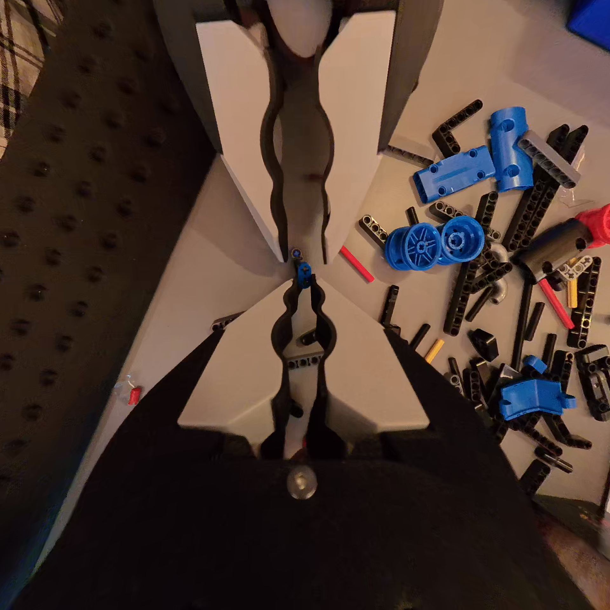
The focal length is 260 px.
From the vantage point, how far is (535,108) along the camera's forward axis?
7.70 inches

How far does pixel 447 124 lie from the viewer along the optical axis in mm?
181

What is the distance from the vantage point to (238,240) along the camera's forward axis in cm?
17.6

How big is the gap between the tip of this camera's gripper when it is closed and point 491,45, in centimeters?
22.9

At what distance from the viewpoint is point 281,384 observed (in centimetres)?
7.4

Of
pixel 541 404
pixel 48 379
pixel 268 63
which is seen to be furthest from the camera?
pixel 541 404

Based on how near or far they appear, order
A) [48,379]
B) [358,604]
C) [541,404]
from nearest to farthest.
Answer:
[358,604] → [48,379] → [541,404]

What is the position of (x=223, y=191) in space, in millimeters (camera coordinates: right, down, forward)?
(-56, -77, 174)

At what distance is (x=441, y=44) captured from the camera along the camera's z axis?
0.612ft

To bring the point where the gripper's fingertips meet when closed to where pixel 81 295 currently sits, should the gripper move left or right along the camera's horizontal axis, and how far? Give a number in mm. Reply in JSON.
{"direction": "left", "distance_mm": 130}

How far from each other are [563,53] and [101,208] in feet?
1.14

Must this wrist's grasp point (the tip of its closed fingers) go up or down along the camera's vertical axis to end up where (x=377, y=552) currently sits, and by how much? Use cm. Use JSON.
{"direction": "down", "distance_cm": 5.5}

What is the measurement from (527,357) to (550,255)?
0.08 m

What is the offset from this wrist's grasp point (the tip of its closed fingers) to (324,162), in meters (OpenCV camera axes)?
(0.014, -0.086, 0.028)

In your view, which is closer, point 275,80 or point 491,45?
point 275,80

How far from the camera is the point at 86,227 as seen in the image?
14.8 cm

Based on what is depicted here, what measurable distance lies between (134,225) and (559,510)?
350mm

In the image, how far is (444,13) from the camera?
18.6cm

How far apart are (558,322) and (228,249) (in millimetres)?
259

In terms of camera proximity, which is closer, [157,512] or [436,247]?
[157,512]

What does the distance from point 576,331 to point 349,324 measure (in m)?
0.22

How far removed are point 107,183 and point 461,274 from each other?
0.24m

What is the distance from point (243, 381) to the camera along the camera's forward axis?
0.07 m

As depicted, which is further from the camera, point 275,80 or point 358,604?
point 275,80

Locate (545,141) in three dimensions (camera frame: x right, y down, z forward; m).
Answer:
(0.185, -0.126, 0.197)

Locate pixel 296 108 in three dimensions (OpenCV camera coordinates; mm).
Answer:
(-6, -136, 178)

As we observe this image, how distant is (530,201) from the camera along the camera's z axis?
0.622 feet
